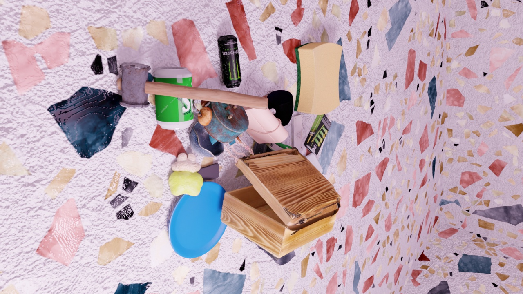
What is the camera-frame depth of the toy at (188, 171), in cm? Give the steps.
Opposite edges: (185, 152), (185, 194)
True size parallel to the image plane ≈ 11.0 cm
Size in pixels = 194 − 152 = 42 px
Focal length ≈ 370 px
Distance from the camera = focal length × true size ÷ size in pixels = 370 × 11.0 ÷ 42 = 96.9 cm
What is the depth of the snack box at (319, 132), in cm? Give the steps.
Opposite edges: (326, 115), (309, 151)
True size parallel to the image plane ≈ 15.4 cm
Size in pixels = √((326 − 309)² + (151 − 115)²) = 40 px
Distance from the camera = focal length × true size ÷ size in pixels = 370 × 15.4 ÷ 40 = 142.4 cm
